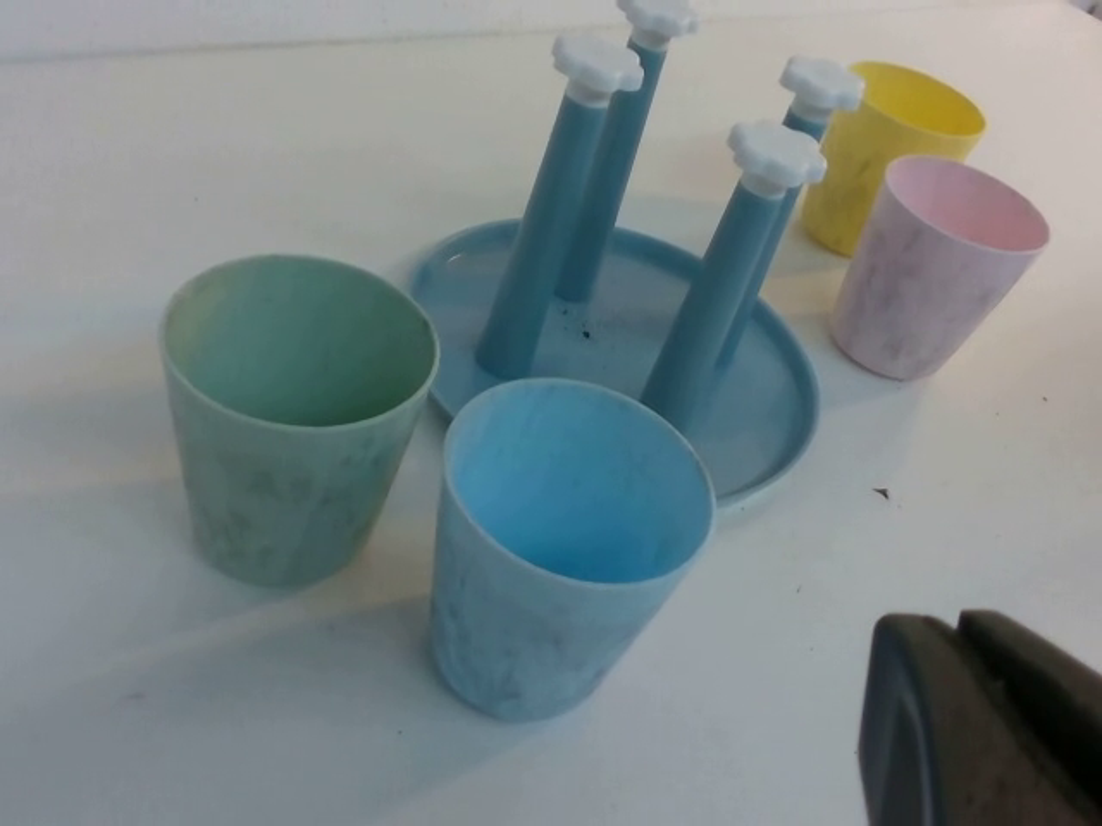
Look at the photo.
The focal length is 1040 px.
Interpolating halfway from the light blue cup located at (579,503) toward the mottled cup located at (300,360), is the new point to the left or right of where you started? Left
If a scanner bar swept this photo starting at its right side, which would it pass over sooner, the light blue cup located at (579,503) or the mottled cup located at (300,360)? The light blue cup
